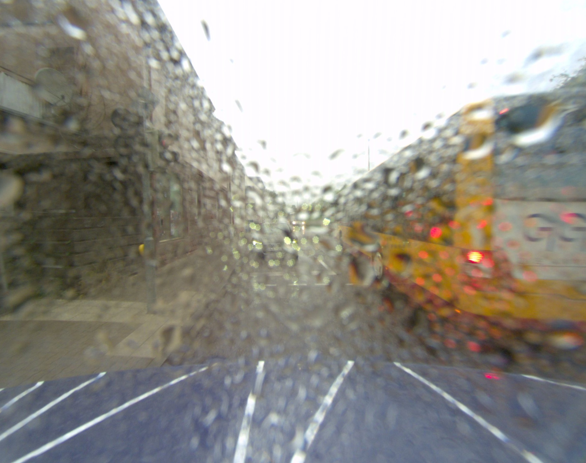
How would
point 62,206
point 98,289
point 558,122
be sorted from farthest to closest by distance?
point 62,206
point 98,289
point 558,122

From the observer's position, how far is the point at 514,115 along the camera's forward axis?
2.41 m

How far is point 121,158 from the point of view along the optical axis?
3631 millimetres

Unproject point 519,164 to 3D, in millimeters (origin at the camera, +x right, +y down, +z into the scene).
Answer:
(1809, -545, 2401)

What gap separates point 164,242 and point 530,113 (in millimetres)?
8862

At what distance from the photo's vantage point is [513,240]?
2.44m

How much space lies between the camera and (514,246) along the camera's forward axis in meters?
2.51

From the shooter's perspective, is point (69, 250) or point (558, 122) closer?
point (558, 122)

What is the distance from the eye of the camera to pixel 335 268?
699cm

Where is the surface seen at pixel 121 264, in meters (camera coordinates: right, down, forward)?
(-4.14, 0.79, 5.90)

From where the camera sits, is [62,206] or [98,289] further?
[62,206]

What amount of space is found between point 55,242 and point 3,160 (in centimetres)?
167

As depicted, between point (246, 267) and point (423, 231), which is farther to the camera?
point (246, 267)

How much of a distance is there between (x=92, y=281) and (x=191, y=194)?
622 centimetres

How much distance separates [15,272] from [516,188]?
8.05 m

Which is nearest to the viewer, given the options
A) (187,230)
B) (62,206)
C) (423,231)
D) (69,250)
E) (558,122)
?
(558,122)

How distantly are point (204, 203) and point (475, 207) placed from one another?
12097 mm

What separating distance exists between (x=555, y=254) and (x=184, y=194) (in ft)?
32.6

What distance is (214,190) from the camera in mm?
14508

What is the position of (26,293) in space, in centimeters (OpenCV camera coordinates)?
(-546, 126, 478)

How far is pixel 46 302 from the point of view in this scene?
15.0ft

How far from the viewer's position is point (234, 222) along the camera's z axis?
730 inches

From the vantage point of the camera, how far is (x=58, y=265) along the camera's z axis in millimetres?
4720
